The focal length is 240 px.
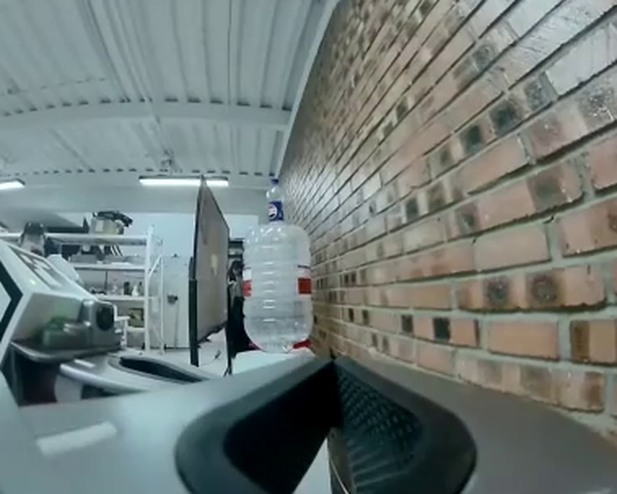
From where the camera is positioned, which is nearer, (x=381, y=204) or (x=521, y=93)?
(x=521, y=93)

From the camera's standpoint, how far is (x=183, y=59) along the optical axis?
63.60 inches

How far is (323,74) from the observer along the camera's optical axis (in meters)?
1.11

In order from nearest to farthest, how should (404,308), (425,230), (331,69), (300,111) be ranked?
(425,230)
(404,308)
(331,69)
(300,111)

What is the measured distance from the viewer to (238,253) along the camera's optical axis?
13.486 ft

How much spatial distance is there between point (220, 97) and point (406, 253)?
7.941 feet

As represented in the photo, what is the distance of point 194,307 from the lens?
1.13m

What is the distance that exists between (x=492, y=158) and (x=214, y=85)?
7.952ft

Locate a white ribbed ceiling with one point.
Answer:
(170, 7)

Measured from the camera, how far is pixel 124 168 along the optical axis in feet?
10.61

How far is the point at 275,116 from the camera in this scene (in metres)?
2.34

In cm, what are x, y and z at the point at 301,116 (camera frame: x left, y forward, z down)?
(5.9, 160.8, -91.6)

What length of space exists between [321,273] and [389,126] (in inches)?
28.67

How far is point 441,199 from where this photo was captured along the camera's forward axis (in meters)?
0.39

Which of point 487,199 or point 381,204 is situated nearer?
point 487,199

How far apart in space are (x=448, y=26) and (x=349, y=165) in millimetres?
512

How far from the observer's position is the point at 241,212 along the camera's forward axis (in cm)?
395.7

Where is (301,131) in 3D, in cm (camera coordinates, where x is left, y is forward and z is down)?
(5.5, 157.8, -78.6)
